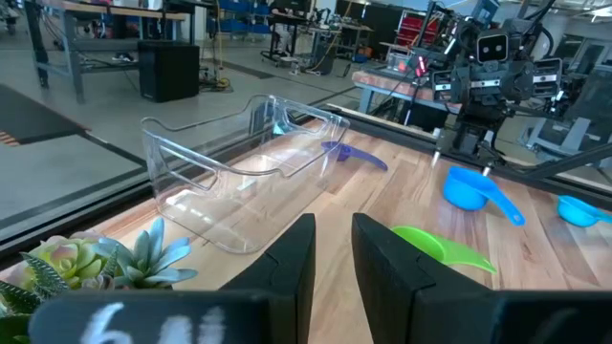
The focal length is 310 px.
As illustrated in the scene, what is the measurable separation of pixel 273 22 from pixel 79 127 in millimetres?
3396

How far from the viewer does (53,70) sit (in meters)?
2.896

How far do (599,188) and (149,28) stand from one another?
3952 mm

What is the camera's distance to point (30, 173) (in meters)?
1.846

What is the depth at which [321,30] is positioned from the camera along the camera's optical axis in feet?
15.814

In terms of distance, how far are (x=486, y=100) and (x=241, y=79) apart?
177.37 inches

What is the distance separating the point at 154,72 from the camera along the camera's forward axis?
10.180ft

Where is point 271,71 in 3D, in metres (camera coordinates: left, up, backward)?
(0.628, 1.761, -5.260)

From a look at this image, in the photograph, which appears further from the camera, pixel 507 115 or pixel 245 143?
pixel 507 115

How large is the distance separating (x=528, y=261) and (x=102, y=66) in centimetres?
380.8

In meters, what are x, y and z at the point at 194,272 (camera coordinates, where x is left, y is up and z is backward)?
(0.074, -0.064, -0.202)

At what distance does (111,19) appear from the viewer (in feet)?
10.004

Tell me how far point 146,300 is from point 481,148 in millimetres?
772

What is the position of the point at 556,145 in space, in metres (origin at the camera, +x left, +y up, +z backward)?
(-2.029, 0.238, -2.507)

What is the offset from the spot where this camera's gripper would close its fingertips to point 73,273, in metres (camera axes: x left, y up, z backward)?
(0.153, -0.041, -0.077)

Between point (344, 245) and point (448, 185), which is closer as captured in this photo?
point (344, 245)

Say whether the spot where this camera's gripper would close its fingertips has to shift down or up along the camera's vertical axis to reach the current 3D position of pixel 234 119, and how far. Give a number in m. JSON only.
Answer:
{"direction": "up", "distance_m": 0.128}

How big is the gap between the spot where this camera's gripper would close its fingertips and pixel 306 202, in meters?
0.338

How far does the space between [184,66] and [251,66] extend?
209.1cm

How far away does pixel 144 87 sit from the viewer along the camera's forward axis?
325.3cm

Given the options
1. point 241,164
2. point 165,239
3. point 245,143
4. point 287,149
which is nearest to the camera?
point 165,239

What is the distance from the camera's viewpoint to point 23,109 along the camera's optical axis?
256.7 centimetres

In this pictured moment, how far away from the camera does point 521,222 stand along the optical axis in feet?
1.451

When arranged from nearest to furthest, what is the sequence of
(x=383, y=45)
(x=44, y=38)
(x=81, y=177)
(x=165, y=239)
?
(x=165, y=239) < (x=81, y=177) < (x=44, y=38) < (x=383, y=45)

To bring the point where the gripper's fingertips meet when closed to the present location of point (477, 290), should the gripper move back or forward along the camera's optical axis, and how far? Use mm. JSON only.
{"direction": "back", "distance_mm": 52}

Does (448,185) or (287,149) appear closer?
(448,185)

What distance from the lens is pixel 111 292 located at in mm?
35
